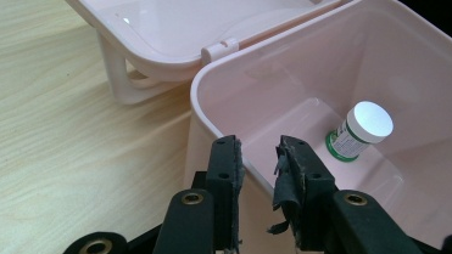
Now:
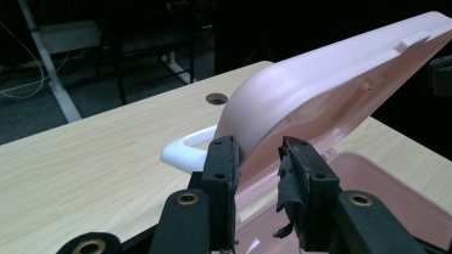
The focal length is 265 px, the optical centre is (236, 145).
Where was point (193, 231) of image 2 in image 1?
on the gripper
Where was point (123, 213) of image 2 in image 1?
[56, 75]
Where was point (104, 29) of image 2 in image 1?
out of view
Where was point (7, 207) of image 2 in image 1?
out of view
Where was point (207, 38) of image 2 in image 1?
out of view
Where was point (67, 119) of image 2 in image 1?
out of view
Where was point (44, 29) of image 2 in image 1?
out of view
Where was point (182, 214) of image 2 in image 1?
on the gripper
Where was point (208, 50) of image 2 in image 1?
out of view
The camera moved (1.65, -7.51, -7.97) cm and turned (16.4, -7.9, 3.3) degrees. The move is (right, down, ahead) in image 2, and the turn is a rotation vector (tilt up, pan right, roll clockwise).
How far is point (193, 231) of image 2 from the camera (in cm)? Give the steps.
Match in image 1: it moves with the camera, so can't triangulate
Depth by eye ~ 5.8 cm
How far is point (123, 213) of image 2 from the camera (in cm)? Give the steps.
Match in image 1: (56, 75)
Lens distortion: small
Without the rotation = (56, 75) rotated by (-16.4, 7.9, -3.3) degrees = (108, 163)
Disparity in y = 163 - 213 = -50 px
Pixels from centre = 163 - 145 = 18 px
Depth = (focal length * move down - pixels from centre * move ahead) / disparity = (265 * (-7.51) - 18 * (-7.97)) / (-50) = (-1990.15 - (-143.46)) / (-50) = -1846.69 / (-50) = 36.9 cm
